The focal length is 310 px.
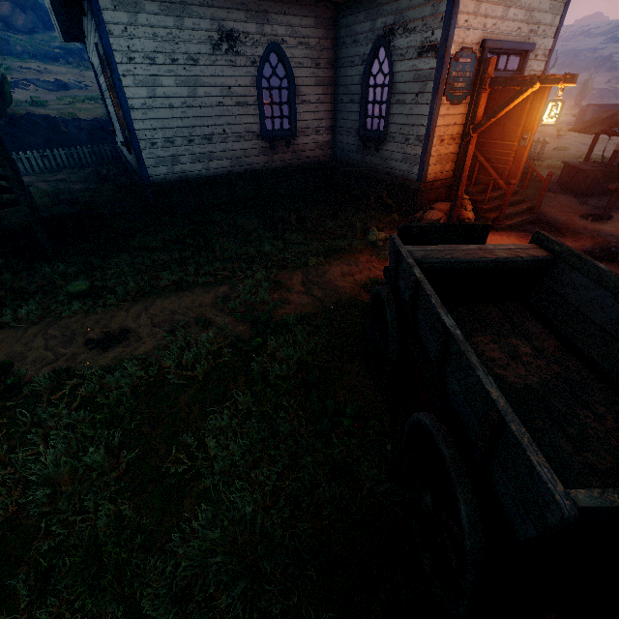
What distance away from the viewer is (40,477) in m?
2.72

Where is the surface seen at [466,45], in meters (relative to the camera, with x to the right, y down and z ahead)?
(3.36, -5.63, 6.62)

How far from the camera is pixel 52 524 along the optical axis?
253 cm

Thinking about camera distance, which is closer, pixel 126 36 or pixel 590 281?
pixel 590 281

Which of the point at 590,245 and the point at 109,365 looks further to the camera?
the point at 590,245

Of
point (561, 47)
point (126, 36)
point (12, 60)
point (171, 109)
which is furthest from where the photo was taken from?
point (561, 47)

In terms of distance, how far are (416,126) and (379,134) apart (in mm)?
1252

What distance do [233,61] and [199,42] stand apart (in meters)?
0.86

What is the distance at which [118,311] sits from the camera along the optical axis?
16.6ft

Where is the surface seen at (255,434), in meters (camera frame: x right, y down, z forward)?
(-0.52, 1.22, 3.02)

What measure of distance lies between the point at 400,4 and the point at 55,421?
1000 cm

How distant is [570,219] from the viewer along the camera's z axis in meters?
8.39

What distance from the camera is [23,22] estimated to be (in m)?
31.0

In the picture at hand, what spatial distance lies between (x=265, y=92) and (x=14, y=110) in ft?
42.8

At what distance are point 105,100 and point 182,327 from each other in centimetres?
1323

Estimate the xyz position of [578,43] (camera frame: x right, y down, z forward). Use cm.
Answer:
(5597, -5537, 6431)

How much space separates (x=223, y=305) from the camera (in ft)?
16.9

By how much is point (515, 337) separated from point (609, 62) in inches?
3445

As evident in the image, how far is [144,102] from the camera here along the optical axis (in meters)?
7.42

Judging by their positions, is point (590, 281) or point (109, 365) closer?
point (590, 281)

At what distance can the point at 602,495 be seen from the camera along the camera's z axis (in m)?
1.17

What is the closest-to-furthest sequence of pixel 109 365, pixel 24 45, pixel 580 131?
pixel 109 365
pixel 580 131
pixel 24 45

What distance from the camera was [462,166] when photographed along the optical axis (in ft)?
22.3
